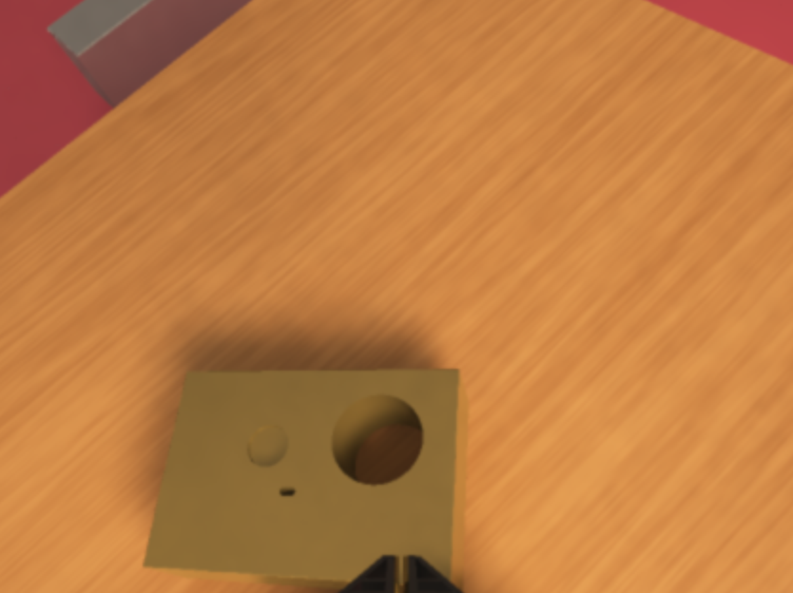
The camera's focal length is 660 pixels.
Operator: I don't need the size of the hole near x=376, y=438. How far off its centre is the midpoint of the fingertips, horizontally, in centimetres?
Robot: 9.7 cm
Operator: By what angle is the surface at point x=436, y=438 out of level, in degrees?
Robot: 0°
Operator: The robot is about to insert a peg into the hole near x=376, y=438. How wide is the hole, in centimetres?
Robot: 5.0 cm
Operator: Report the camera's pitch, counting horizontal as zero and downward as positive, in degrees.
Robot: 58°
